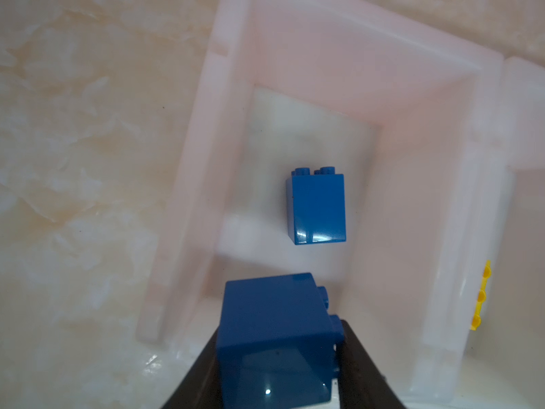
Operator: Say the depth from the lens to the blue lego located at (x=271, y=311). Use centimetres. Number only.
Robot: 8.0
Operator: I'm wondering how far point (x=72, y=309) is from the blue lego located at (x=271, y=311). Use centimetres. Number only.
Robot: 16.0
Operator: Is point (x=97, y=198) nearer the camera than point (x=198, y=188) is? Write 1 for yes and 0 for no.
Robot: 0
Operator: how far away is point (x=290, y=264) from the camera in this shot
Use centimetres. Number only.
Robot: 16.8
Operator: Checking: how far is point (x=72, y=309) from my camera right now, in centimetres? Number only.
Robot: 16.1
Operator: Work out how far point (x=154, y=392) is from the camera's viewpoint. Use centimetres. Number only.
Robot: 16.6
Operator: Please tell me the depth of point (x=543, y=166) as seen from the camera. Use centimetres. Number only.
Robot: 15.3
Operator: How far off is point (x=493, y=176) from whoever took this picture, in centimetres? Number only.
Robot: 9.3
